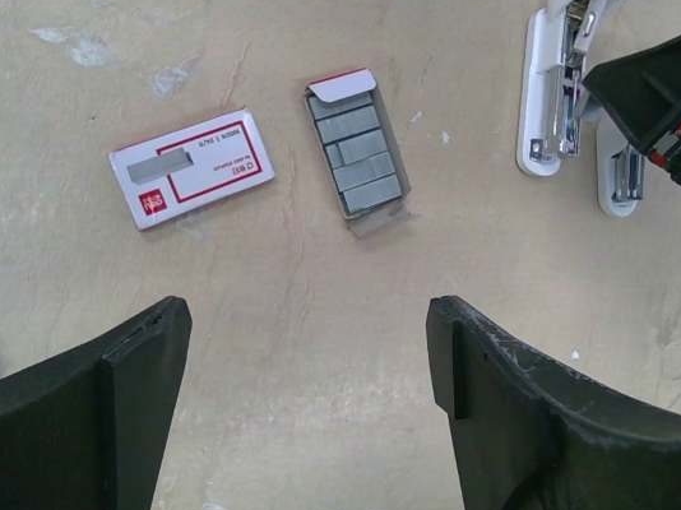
How far away from the viewer does the red-and-white box seen at (x=183, y=170) sit? (Unit: cm)
Answer: The camera is 25.2 centimeters from the red-and-white box seen at (x=183, y=170).
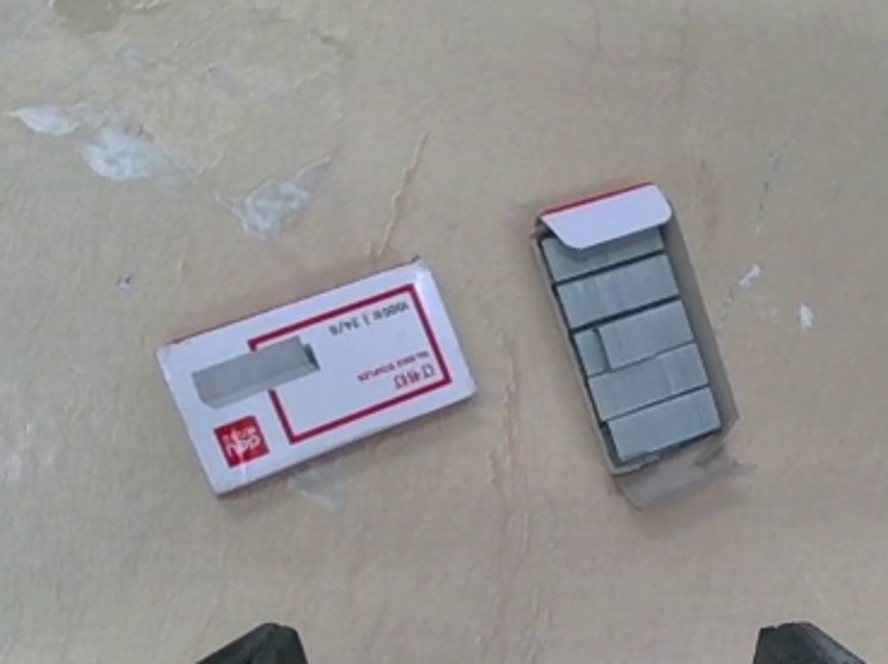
How far away from the viewer does the red-and-white box seen at (x=328, y=369) sit? (Unit: cm)
Answer: The camera is 25.1 centimeters from the red-and-white box seen at (x=328, y=369).
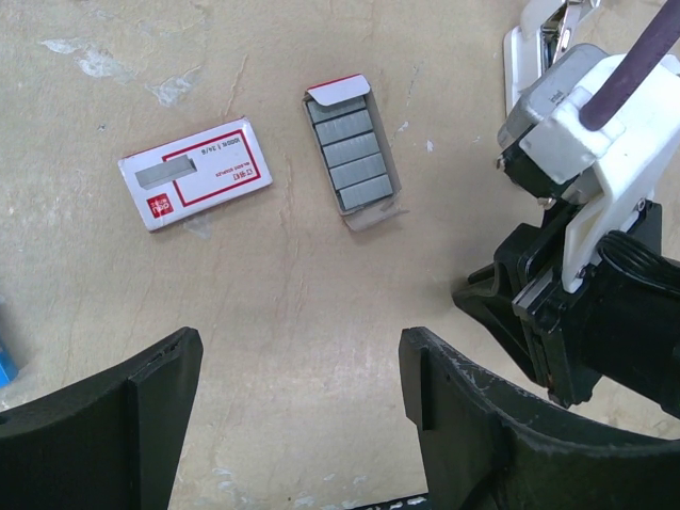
How far away from the viewer does the red-and-white box seen at (x=189, y=175) sit? (Unit: cm)
Answer: The camera is 22.9 centimeters from the red-and-white box seen at (x=189, y=175).
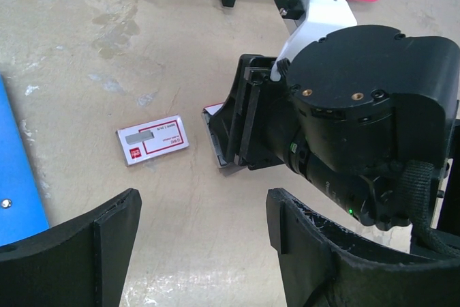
How far away from the viewer does the red-and-white box sit? (Unit: cm)
Answer: The camera is 30.4 centimeters from the red-and-white box.
